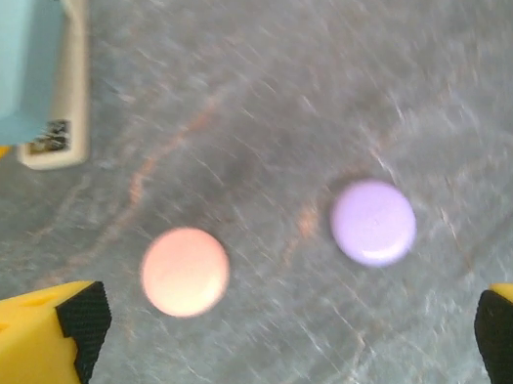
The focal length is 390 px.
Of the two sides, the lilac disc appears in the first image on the right.
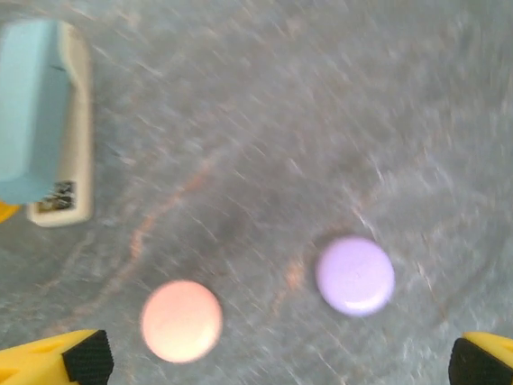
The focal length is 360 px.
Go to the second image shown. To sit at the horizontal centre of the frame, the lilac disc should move left.
